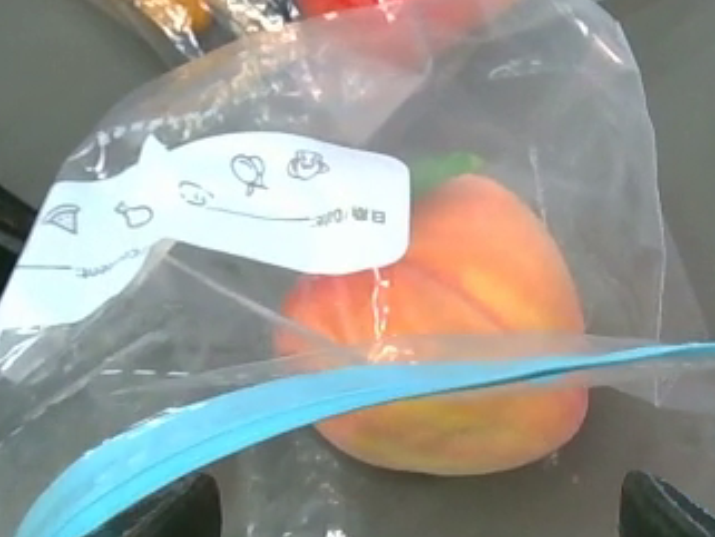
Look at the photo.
**Give the depth of the spot at (526, 518) relative to the camera.
A: 23 centimetres B: 14 centimetres**
A: 23 centimetres

**Give the depth of the spot at (433, 457) relative to the camera.
A: 20 centimetres B: 9 centimetres C: 44 centimetres D: 4 centimetres**
A: 20 centimetres

**Give the depth of the spot at (678, 518) relative to the camera.
A: 7 centimetres B: 11 centimetres**
B: 11 centimetres

**Give the depth of the spot at (413, 299) relative to the camera.
A: 36 centimetres B: 18 centimetres C: 51 centimetres D: 26 centimetres**
B: 18 centimetres

**Give the depth of the spot at (239, 206) relative to the camera.
A: 7 centimetres B: 11 centimetres C: 29 centimetres D: 18 centimetres**
D: 18 centimetres

**Give the depth of the spot at (678, 56) relative to the camera.
A: 51 centimetres B: 32 centimetres C: 20 centimetres**
B: 32 centimetres

**How far away from the viewer does the spot at (696, 491) sit?
A: 12 centimetres B: 23 centimetres**
B: 23 centimetres

